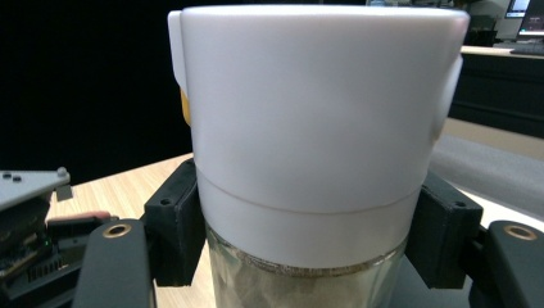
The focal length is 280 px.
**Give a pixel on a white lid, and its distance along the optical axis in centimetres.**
x=313, y=128, 5.0 cm

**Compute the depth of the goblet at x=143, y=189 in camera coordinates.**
Not in view

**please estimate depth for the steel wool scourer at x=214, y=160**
Not in this picture

